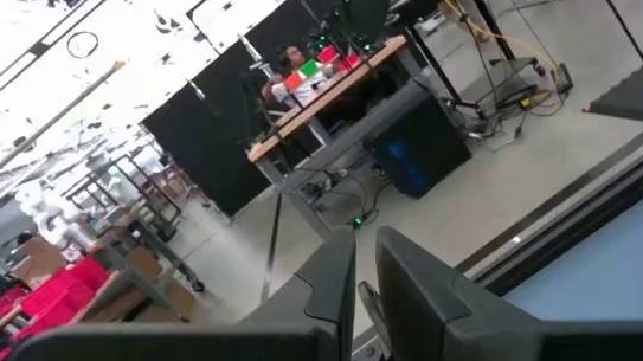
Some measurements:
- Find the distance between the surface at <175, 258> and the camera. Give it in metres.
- 3.39 m
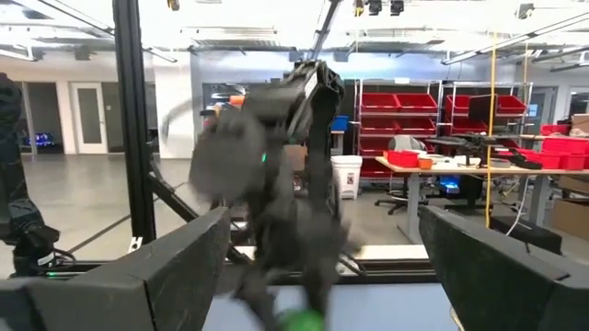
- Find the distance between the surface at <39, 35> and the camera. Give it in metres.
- 4.25 m
